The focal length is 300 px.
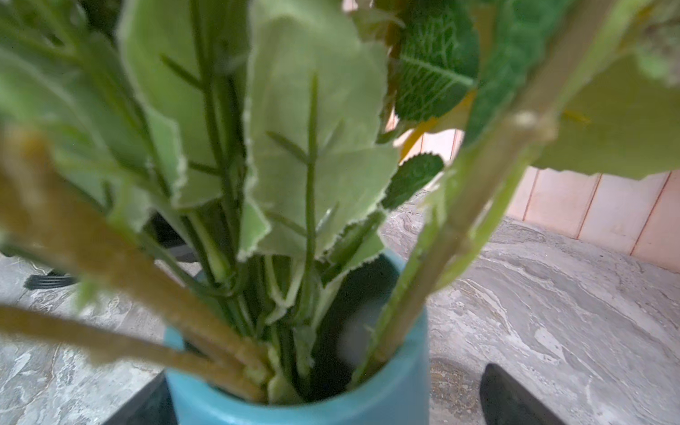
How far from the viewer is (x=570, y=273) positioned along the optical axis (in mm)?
403

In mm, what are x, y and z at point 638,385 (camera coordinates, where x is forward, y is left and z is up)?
(283, -267, -145)

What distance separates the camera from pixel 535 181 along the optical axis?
0.513 metres

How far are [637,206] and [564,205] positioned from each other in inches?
3.22

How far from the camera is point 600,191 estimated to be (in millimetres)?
459

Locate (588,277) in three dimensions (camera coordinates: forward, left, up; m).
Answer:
(0.396, -0.315, -0.077)

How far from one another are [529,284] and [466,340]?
130mm

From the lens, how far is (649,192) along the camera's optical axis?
1.394 ft

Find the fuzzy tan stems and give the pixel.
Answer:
[106, 248]

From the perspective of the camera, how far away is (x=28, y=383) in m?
0.293

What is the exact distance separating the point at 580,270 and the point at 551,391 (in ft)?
0.641

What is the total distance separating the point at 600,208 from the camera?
0.466 meters

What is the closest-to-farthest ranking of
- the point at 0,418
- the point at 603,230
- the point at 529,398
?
the point at 529,398
the point at 0,418
the point at 603,230

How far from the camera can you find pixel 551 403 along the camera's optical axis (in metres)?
0.270

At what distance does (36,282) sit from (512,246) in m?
0.683

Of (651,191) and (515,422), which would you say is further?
(651,191)

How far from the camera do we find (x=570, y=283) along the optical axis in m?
0.387

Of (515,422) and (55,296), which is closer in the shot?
(515,422)
